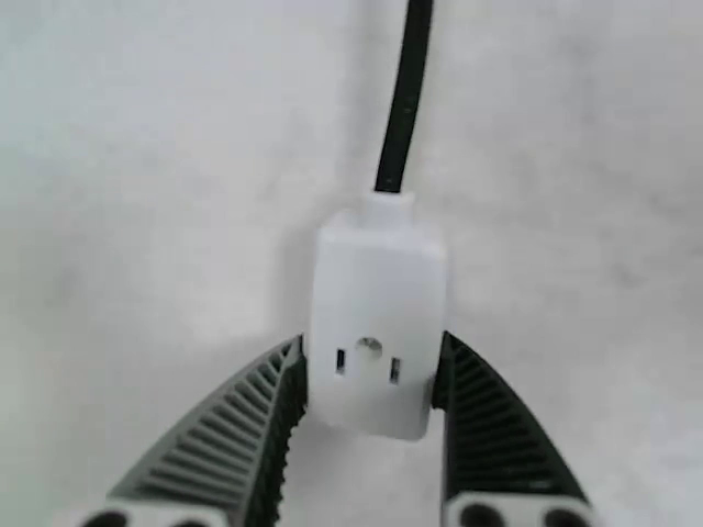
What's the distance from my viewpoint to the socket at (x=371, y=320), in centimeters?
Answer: 10.9cm
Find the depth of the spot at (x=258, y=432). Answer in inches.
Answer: 3.7in
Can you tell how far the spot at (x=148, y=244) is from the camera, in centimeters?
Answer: 11.9cm
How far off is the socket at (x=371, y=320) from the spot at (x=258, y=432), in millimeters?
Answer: 33mm
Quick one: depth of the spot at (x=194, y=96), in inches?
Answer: 4.2in
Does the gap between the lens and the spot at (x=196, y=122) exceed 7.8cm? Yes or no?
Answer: yes
